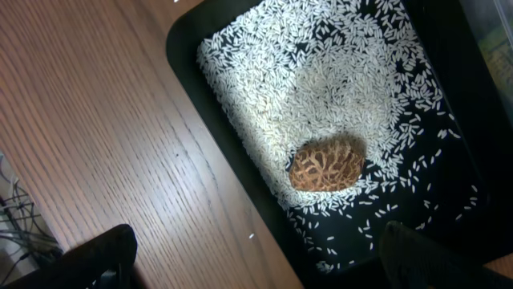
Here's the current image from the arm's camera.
### I need to know whether the shallow black tray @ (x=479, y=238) is less than 5in from the hand's fingertips. Write 1 for yes and 0 for no.
0

